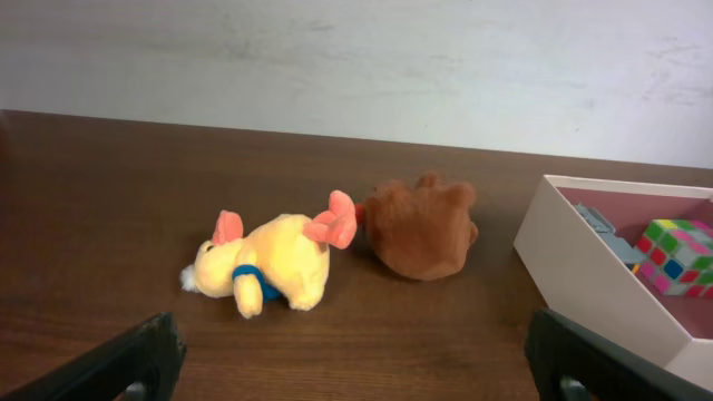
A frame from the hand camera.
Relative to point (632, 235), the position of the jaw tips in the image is lower.
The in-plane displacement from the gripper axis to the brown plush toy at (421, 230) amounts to 57mm to the right and 94mm down.
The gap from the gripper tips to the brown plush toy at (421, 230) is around 237mm.
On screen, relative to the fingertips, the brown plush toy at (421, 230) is higher.
